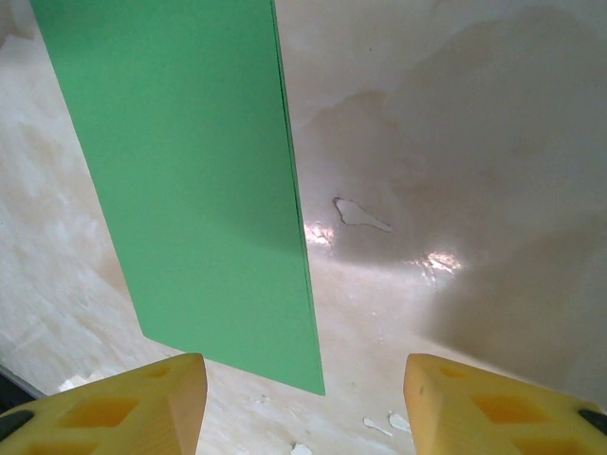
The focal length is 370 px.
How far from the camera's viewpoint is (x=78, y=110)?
14.0cm

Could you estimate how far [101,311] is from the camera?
0.657ft

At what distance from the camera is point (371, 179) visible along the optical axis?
0.09 m

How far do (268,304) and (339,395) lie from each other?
0.04m

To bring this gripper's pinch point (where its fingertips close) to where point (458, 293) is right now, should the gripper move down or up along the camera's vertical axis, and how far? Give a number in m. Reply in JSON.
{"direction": "up", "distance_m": 0.020}

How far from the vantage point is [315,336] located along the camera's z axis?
4.89 inches

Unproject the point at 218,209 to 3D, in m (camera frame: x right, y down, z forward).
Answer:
(-0.028, -0.007, 0.123)

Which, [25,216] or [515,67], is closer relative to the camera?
[515,67]

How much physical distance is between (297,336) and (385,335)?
1.30 inches

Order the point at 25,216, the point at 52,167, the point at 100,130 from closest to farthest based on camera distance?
the point at 100,130 → the point at 52,167 → the point at 25,216

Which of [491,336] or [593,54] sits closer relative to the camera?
[593,54]

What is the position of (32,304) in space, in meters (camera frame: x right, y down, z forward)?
(-0.184, 0.050, 0.251)

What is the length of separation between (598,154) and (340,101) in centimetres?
5.3

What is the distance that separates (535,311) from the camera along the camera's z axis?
8.5 centimetres

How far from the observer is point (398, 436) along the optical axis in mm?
123

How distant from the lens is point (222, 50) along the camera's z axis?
0.10 metres

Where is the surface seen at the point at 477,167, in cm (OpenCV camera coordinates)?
(3.7, -1.4, 7.9)

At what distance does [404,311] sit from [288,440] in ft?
0.31

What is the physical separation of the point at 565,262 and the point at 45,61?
0.18 meters

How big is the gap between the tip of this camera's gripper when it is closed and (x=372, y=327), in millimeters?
27

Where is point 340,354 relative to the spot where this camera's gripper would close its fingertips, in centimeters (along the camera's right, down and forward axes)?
(1.2, 0.5, 2.8)

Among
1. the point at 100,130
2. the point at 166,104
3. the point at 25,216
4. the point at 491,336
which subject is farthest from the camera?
the point at 25,216

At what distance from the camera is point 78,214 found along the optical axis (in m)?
0.17

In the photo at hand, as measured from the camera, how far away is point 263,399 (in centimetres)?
15.5

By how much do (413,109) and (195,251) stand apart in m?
0.09

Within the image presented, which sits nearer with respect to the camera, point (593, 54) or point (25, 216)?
point (593, 54)

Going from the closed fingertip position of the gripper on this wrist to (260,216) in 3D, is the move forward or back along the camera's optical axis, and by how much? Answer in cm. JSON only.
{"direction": "forward", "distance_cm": 2.2}
